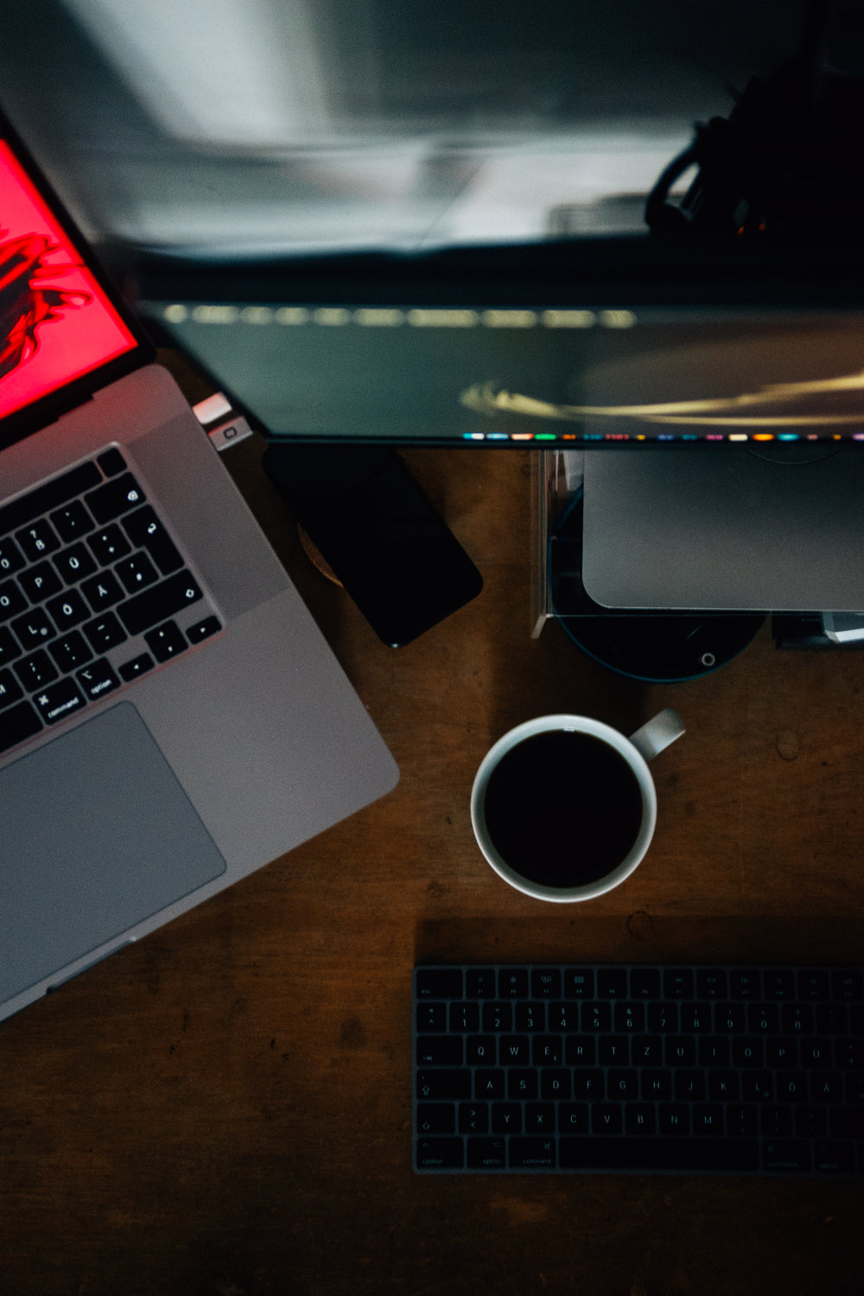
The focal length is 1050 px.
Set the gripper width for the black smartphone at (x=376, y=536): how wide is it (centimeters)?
6.7
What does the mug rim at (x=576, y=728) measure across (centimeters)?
9.6
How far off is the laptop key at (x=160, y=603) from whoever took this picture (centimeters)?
52.9
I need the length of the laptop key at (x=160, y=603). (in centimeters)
4.2
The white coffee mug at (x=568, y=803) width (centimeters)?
9.9
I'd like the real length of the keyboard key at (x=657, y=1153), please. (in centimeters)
10.3
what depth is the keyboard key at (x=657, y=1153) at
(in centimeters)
54.3
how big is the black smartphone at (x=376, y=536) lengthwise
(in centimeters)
13.0
